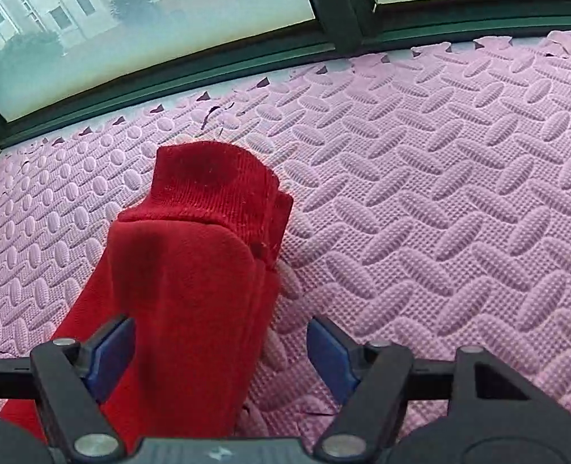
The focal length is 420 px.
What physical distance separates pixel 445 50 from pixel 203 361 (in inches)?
11.73

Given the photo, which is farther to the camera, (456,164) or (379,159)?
(379,159)

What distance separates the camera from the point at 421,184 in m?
0.22

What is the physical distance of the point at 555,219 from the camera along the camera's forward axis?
176 millimetres

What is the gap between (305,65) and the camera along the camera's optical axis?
0.37m

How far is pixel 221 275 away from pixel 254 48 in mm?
339

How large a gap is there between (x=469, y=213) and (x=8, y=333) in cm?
31.2

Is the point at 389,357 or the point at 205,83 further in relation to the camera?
the point at 205,83

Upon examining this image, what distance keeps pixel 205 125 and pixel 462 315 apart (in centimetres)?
25.7

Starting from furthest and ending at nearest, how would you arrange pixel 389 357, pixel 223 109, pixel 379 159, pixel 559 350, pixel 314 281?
pixel 223 109, pixel 379 159, pixel 314 281, pixel 559 350, pixel 389 357

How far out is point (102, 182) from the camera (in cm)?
34.0

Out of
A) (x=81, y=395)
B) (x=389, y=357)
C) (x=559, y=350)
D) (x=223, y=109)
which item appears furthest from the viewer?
(x=223, y=109)

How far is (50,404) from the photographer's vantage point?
0.06 metres

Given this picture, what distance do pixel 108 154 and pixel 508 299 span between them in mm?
354

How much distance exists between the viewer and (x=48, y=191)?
0.37 metres

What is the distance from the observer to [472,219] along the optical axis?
19.4 centimetres

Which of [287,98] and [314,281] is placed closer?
[314,281]

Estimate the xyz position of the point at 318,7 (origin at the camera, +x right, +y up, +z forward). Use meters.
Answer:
(0.035, 0.197, 0.336)

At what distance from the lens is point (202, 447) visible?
0.06 meters

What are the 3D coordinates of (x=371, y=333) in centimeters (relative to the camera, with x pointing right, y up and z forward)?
(3.8, -4.4, 17.7)

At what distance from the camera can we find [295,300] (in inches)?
7.91

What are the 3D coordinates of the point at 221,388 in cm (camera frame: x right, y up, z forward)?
(-1.9, -4.9, 12.5)
